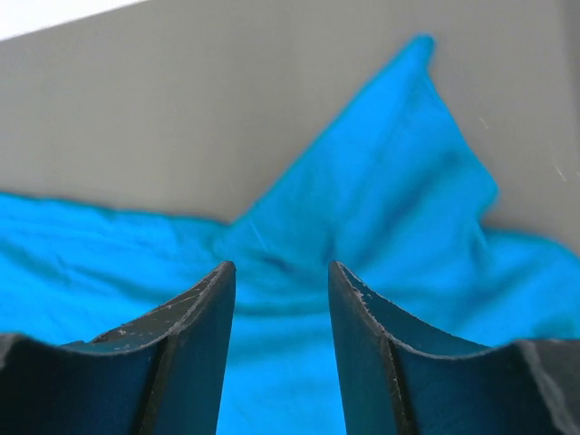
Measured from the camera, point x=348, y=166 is 0.243 metres away.
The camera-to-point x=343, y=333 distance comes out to 0.109 metres.
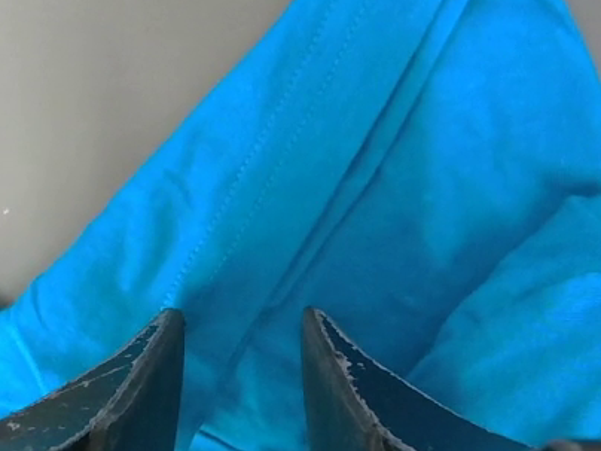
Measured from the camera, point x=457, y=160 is 0.129 metres away.
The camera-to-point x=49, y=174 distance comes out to 0.159 metres.
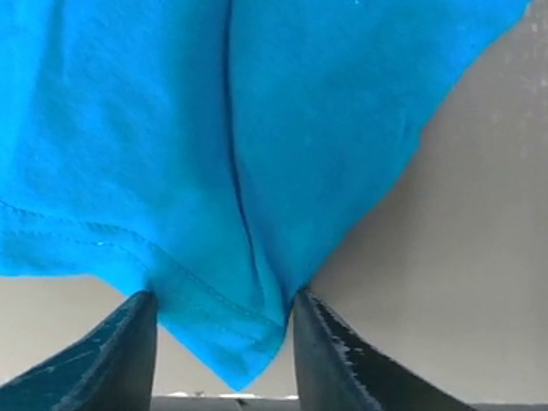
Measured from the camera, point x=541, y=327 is 0.141 metres away.
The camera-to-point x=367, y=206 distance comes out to 0.131 metres.
